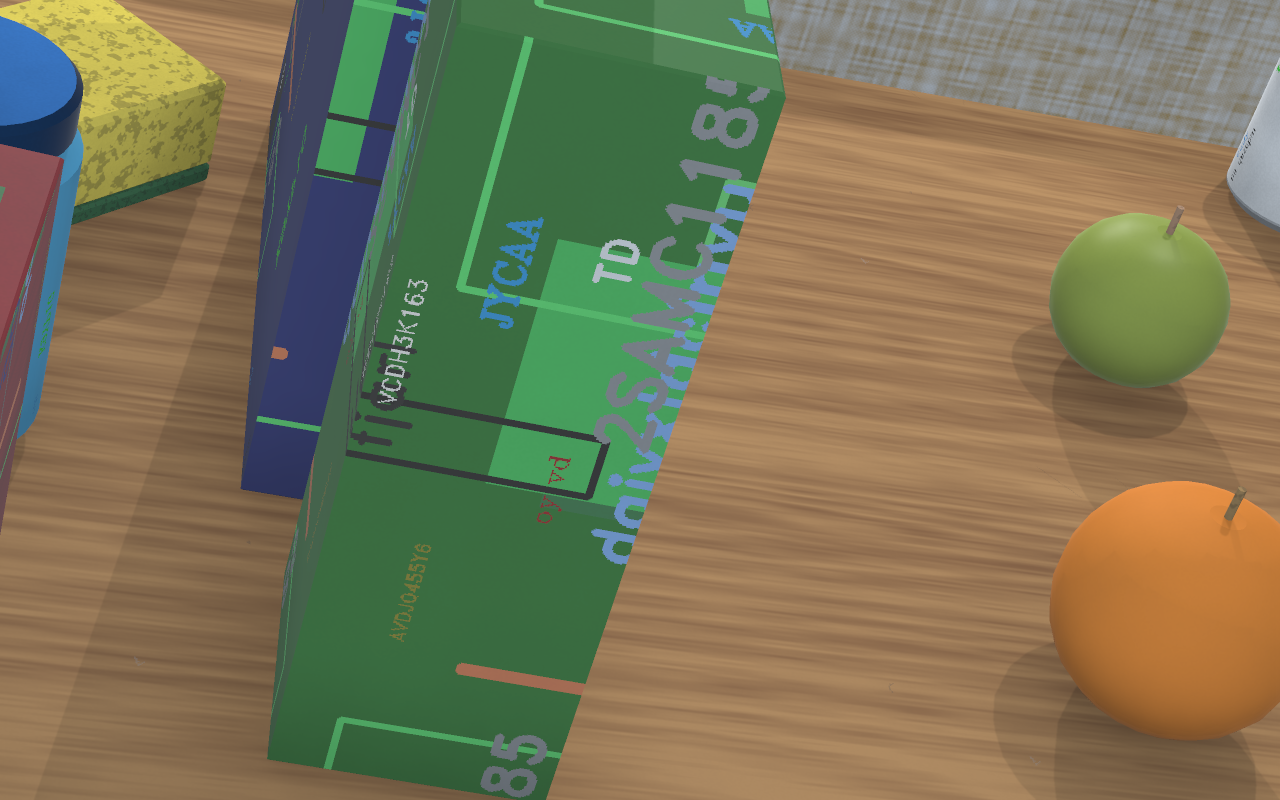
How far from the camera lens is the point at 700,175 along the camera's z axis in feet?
1.894

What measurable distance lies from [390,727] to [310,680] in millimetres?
24

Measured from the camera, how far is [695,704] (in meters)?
0.731

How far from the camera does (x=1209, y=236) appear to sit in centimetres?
102.7

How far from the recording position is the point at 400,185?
609mm

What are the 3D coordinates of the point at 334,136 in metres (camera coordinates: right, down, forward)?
(-0.077, -0.066, 0.687)

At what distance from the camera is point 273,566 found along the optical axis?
0.730 meters

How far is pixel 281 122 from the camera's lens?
2.799 ft

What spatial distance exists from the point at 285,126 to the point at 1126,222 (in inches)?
11.03

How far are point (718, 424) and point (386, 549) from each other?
225 millimetres

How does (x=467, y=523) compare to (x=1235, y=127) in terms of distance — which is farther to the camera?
(x=1235, y=127)

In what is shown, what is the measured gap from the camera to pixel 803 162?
98.9cm

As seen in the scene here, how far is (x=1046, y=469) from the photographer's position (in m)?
0.869

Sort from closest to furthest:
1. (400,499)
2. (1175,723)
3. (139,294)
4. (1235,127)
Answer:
(400,499)
(1175,723)
(139,294)
(1235,127)

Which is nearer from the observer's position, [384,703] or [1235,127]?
[384,703]

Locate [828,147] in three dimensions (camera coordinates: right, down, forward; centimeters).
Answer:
(6.9, -9.3, 100.3)

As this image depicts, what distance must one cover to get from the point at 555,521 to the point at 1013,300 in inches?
14.09

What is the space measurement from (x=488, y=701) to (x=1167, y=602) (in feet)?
0.631

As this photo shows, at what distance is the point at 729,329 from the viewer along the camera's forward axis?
2.904ft

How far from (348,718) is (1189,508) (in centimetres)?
24.2

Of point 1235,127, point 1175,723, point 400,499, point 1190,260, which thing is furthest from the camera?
point 1235,127

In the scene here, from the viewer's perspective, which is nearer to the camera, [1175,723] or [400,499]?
[400,499]

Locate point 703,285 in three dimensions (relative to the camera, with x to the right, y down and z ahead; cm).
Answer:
(1.4, -2.5, 59.4)
